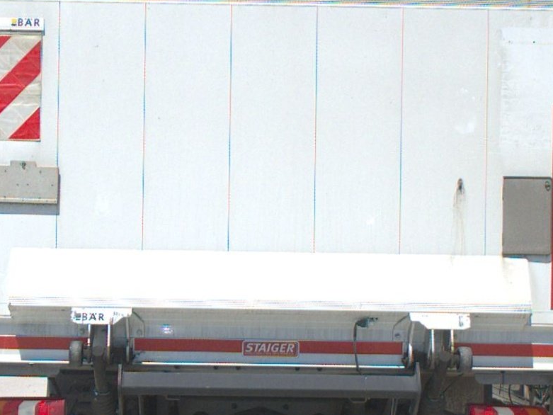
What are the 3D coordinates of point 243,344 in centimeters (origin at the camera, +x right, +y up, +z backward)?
(-14, -53, -461)

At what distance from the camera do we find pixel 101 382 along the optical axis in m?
6.82

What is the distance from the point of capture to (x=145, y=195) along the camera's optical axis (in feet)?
15.8

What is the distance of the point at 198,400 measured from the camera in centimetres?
498

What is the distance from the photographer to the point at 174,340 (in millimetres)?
4580

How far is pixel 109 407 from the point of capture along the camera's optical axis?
6.81 meters

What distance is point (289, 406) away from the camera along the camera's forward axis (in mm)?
5468

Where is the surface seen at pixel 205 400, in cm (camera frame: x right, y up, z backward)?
(-32, -82, -504)

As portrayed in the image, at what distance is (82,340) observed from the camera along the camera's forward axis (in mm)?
4614

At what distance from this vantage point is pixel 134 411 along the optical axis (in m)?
6.78

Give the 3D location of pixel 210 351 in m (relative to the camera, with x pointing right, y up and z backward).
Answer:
(-0.27, -0.56, -4.64)

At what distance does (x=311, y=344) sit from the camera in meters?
4.64
